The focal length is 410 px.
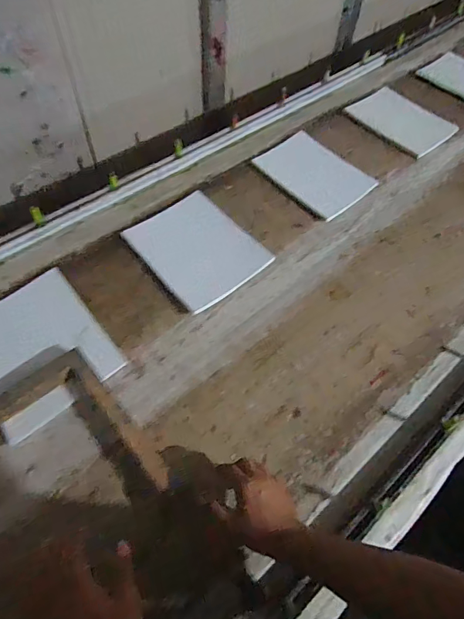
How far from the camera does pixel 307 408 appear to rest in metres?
0.720

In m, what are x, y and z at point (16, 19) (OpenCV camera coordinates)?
(-0.476, -0.641, 0.914)

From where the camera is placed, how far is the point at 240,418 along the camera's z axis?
2.322 ft

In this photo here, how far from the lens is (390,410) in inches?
28.40

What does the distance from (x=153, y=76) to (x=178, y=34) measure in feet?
0.449

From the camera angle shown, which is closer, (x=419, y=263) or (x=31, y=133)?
(x=419, y=263)

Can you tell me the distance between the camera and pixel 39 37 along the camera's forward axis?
0.962m

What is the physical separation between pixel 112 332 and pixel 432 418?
0.606 meters

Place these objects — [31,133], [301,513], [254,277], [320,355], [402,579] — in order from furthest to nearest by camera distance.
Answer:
[31,133], [254,277], [320,355], [301,513], [402,579]

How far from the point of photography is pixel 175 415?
709mm

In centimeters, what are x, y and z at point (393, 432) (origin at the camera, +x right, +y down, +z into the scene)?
(27.9, 21.3, 70.4)

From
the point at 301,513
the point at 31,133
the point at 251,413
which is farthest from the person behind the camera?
the point at 31,133

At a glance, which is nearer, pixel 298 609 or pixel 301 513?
pixel 298 609

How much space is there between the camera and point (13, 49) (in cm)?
95.1

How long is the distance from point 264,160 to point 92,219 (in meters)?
0.447

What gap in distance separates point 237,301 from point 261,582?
490mm

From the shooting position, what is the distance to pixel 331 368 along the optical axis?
0.773 m

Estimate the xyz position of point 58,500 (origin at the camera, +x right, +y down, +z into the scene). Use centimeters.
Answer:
(-26.8, 29.4, 63.2)

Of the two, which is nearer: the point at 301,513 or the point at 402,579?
the point at 402,579

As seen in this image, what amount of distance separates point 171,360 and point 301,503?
333mm

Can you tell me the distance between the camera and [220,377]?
2.472 ft

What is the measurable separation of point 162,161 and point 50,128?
0.363 m

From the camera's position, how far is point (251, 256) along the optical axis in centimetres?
89.6
